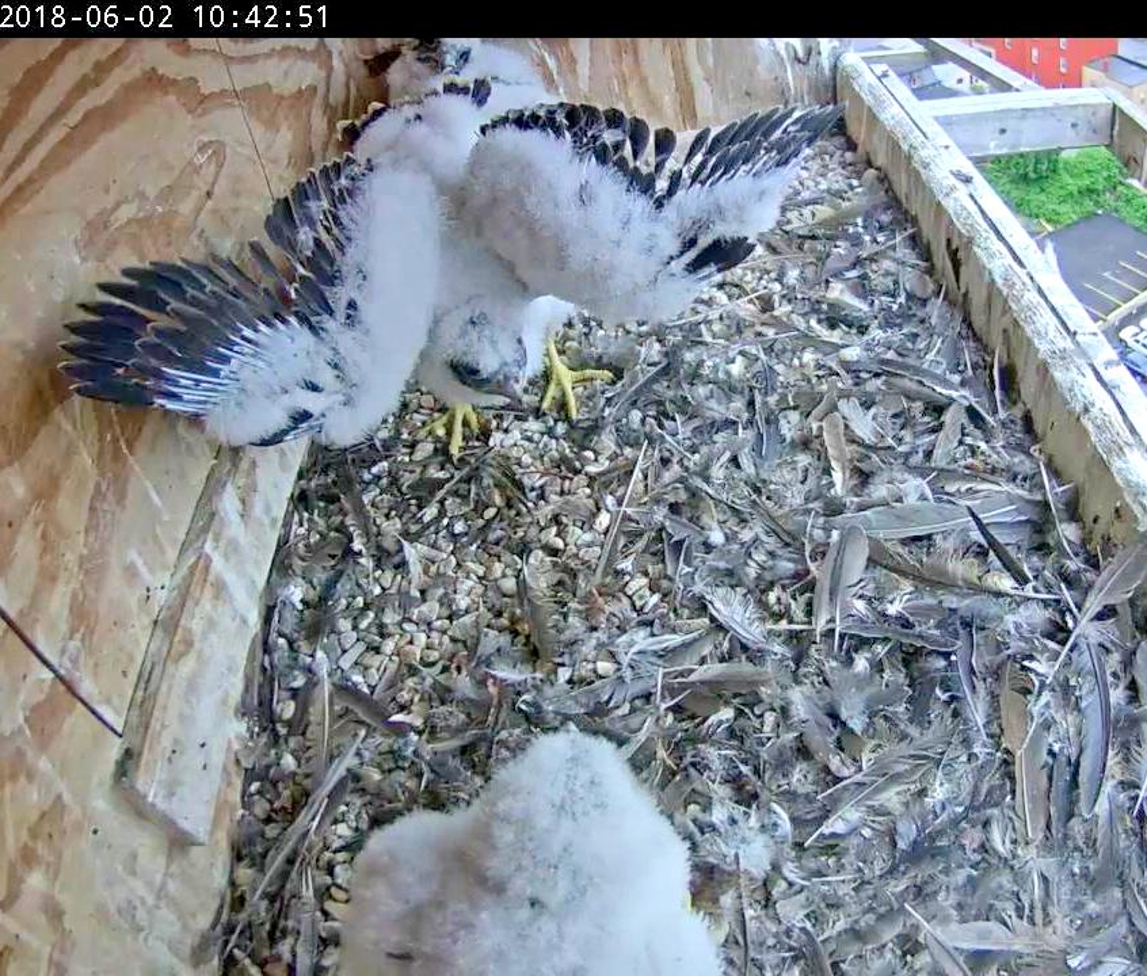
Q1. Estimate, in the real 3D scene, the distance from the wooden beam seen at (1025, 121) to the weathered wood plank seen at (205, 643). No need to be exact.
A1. About 1.1 meters

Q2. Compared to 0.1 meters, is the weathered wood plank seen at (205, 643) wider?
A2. No

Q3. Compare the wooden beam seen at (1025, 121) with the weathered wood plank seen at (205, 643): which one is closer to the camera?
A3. The weathered wood plank

